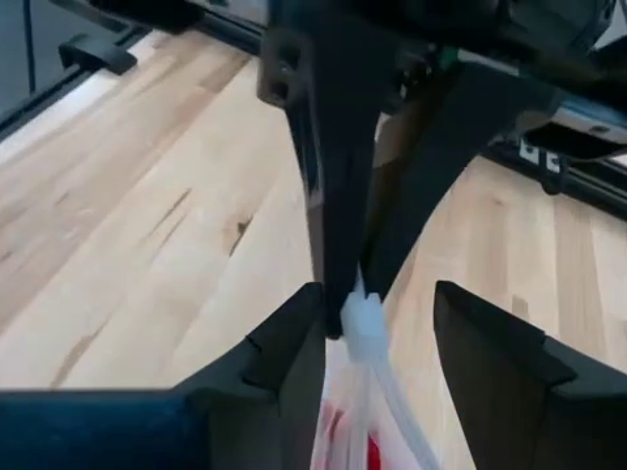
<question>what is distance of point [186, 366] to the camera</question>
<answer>The camera is 25.6 cm from point [186, 366].</answer>
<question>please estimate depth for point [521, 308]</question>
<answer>Close to 33.7 cm.</answer>
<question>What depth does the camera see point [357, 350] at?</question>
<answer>Somewhere near 11.2 cm.</answer>
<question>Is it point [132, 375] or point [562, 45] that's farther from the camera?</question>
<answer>Point [132, 375] is farther.</answer>
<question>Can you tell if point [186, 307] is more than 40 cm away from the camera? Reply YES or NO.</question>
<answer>NO</answer>
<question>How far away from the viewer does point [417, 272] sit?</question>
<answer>The camera is 33.5 cm from point [417, 272].</answer>
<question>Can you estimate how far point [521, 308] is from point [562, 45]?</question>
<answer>It's about 27.6 cm.</answer>
